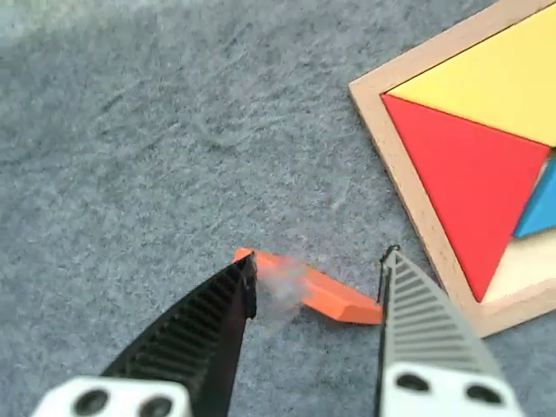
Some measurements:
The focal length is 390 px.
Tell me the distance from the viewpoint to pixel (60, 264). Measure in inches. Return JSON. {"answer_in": 7.5}
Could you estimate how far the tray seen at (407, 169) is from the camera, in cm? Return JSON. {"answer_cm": 15.9}
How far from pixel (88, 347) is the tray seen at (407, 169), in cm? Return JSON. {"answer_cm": 17.2}
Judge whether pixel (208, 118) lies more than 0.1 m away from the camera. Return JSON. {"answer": true}
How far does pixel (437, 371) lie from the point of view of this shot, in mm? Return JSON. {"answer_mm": 76}
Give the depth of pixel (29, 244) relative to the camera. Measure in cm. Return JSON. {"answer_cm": 19.0}
